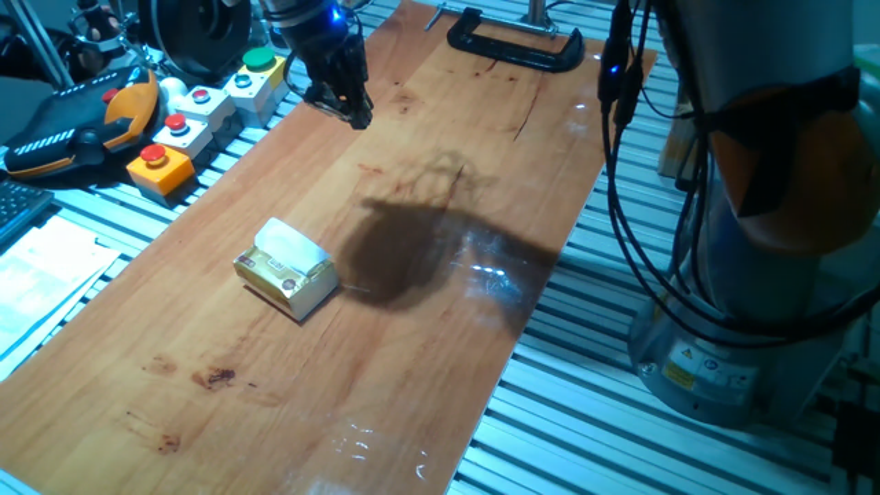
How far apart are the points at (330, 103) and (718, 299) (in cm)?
49.5
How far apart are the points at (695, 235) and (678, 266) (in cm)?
3.8
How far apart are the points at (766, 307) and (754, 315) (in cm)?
1.5
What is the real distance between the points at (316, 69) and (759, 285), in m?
0.546
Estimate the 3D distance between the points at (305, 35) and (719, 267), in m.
0.522
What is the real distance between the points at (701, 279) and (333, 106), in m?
0.471
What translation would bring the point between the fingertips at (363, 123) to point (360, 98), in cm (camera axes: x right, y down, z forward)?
0.0, -2.7, -2.7
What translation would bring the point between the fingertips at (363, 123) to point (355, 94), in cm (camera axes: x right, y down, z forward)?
-0.8, -3.2, -2.7
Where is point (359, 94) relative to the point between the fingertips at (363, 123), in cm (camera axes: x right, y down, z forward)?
-0.2, -3.2, -3.0
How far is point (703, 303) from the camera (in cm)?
67.8
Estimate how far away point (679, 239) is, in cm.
72.7
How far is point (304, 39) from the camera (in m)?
0.720
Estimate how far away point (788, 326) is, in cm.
65.4
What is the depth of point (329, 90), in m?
0.801
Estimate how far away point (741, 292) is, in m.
0.657
